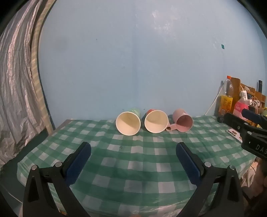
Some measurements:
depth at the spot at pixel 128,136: 35.2 centimeters
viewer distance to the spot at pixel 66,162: 6.0 centimeters
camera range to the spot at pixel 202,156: 23.0 centimeters
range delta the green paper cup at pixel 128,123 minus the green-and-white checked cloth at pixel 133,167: 17.4 centimeters
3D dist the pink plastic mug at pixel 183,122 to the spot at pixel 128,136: 23.6 centimeters
